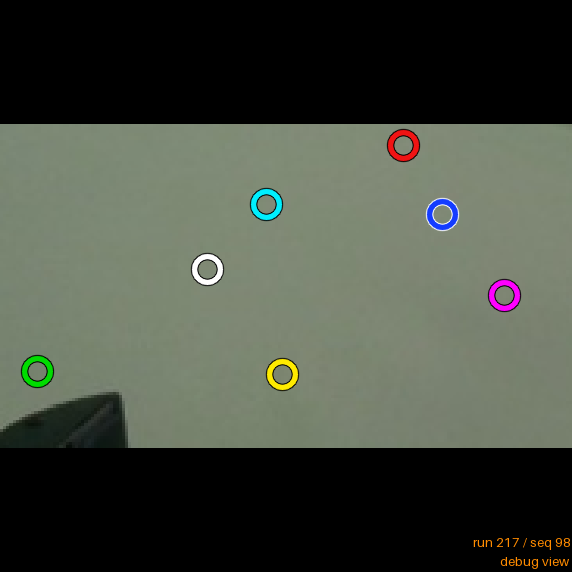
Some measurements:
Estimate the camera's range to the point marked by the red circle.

257 millimetres from the camera.

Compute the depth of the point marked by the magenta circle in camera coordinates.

The point marked by the magenta circle sits about 201 millimetres away.

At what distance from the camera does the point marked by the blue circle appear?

230 millimetres, roughly.

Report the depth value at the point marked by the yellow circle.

200 millimetres or so.

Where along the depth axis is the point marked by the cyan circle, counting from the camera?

Depth: 251 millimetres.

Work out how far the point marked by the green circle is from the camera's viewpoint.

221 millimetres from the camera.

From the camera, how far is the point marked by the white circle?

The camera is 235 millimetres from the point marked by the white circle.

